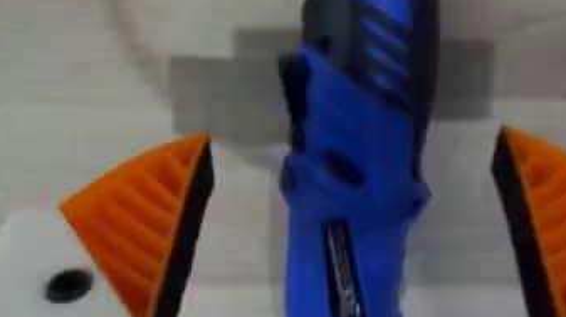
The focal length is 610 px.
The camera is separated from the point at x=163, y=113 by 251 mm.
The distance separating the point at x=126, y=27 and the point at x=336, y=25 is roughly 87 mm.
Along the camera's viewing axis, the point at x=319, y=307 is 235 mm out.
The camera depth at the point at x=286, y=175 is 225 mm.
From the camera's viewpoint, the closer of the point at x=377, y=309 and the point at x=336, y=25 is the point at x=336, y=25.
In this image, the depth of the point at x=126, y=27 is roughly 236 mm.
In the real scene, the point at x=246, y=61 and the point at x=286, y=175 are separated by 48 mm, point to point.
